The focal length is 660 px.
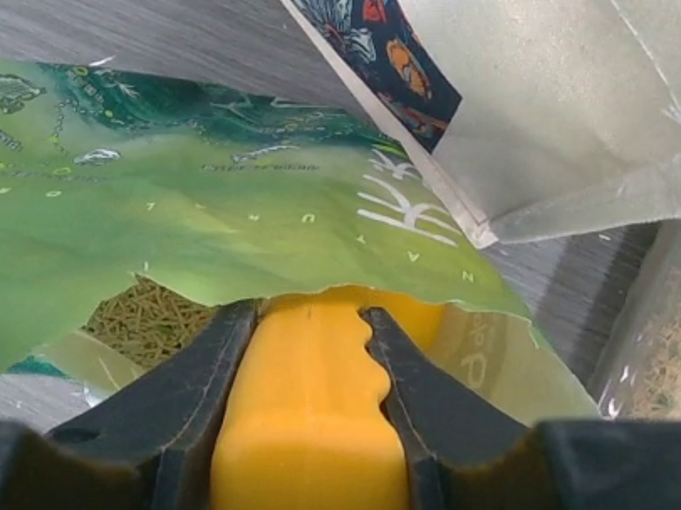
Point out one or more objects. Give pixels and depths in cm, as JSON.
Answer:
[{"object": "yellow plastic handle", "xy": [309, 458], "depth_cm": 7.5}]

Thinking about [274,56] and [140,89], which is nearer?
[140,89]

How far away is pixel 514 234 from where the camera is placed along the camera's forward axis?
0.263m

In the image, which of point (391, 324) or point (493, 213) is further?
point (493, 213)

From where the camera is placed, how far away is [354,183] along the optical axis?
188 mm

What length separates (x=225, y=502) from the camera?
0.075 m

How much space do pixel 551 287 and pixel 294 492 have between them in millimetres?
307

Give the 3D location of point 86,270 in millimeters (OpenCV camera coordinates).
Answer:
(-45, 3, 114)

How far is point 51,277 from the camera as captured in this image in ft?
0.354

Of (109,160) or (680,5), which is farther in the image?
(109,160)

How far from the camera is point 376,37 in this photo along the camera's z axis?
0.239 metres

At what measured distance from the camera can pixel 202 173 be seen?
18.6cm

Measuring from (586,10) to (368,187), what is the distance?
75 millimetres

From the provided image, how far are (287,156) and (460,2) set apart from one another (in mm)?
68

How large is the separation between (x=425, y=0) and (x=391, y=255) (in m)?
0.083

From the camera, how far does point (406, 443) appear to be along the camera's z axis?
7.7cm

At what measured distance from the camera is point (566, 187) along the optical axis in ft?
0.626

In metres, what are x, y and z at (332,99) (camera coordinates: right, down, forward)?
(-0.004, -0.087, 0.365)
